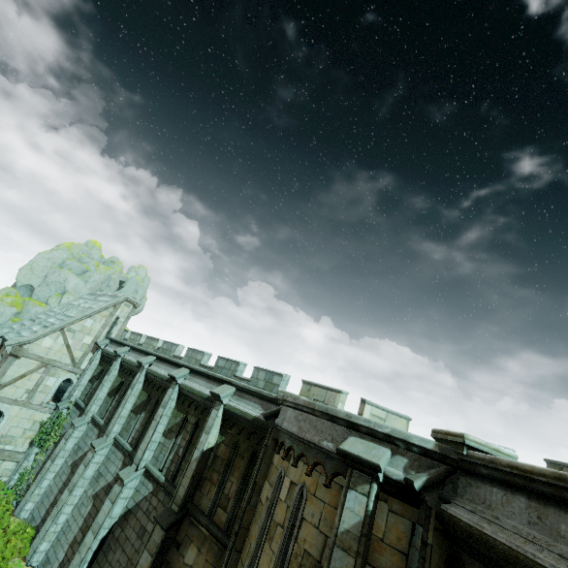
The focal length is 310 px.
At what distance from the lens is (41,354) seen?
20.8 meters

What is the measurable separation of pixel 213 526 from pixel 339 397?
22.1 ft

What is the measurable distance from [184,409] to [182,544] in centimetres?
490

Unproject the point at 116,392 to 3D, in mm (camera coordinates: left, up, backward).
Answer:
(10226, -6627, -19146)

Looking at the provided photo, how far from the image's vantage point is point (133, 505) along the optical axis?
13.2 metres

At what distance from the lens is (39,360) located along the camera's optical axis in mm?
20620

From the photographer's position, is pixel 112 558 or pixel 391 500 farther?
pixel 112 558

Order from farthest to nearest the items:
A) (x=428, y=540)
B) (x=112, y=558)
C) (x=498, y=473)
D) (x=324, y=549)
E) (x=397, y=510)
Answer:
(x=112, y=558), (x=324, y=549), (x=397, y=510), (x=428, y=540), (x=498, y=473)

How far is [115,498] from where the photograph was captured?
43.3 ft

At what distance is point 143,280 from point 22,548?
4964 centimetres

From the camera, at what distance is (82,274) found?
3730 cm

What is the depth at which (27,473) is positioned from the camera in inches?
758

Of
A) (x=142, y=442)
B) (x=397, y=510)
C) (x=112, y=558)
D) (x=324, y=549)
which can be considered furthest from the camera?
(x=142, y=442)

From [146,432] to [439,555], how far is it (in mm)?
13368

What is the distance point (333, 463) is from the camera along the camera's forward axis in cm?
658

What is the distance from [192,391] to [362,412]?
775cm

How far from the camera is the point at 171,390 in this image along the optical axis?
1525 centimetres

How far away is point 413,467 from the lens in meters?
5.60

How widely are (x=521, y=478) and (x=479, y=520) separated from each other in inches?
38.6

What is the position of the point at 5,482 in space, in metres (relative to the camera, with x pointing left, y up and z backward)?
(17.11, -12.18, -19.38)

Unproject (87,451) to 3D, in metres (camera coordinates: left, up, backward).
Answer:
(10.80, -9.21, -17.32)

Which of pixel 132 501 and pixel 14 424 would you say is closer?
pixel 132 501
